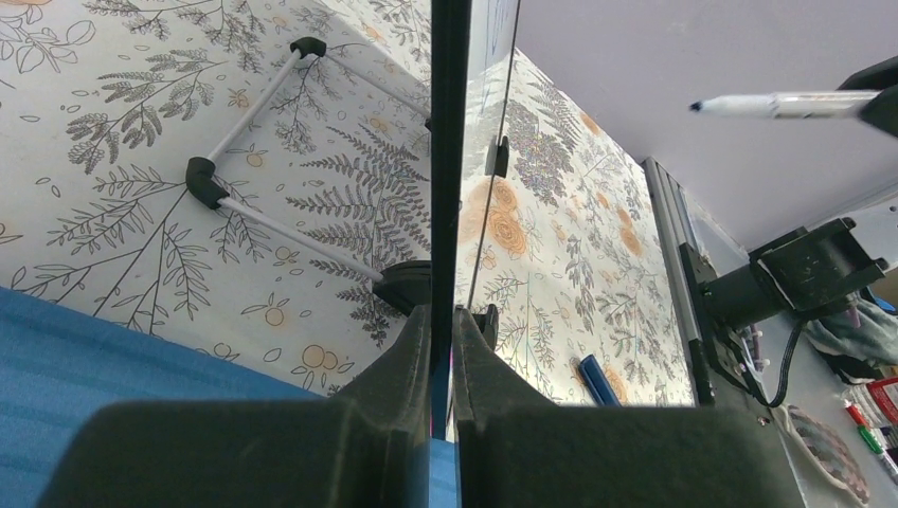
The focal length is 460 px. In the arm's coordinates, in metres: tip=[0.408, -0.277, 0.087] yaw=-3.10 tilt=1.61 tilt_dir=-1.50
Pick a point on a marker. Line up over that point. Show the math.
Marker: pixel (787, 105)
Going straight down, the gripper lands at: (334, 406)
Gap right in the image ≈ 0.099 m
Gap up in the image ≈ 0.086 m
Image right, in the arm's axes = (cos(yaw), sin(yaw)) = (cos(-3.10), sin(-3.10)) = (-0.999, -0.042)
Image up, in the arm's axes = (-sin(yaw), cos(yaw)) = (0.042, -0.999)
Move = gap right × image right + gap up × image up = 0.099 × (-0.999, -0.042) + 0.086 × (0.042, -0.999) = (-0.095, -0.090) m
New position = tip + move = (0.408, -0.277) + (-0.095, -0.090) = (0.313, -0.367) m
Length of the move = √((-0.095)² + (-0.090)²) = 0.131 m
Lined up before moving (within 0.02 m)? 0.131 ≥ 0.02, so no
